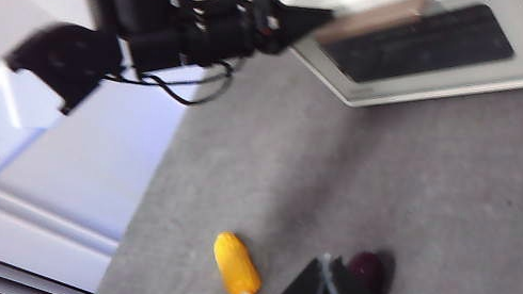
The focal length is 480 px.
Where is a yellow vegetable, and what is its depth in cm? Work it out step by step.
Position in the image: (239, 274)
Edges: (221, 272), (250, 259)
Apparent size = √((250 - 221)² + (272 - 259)²) = 32 px
Physical size ≈ 4.4 cm
Distance = focal length × physical size / apparent size = 480 × 4.4 / 32 = 66.0 cm
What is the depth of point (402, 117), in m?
0.667
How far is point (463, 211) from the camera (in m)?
0.538
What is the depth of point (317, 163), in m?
0.728
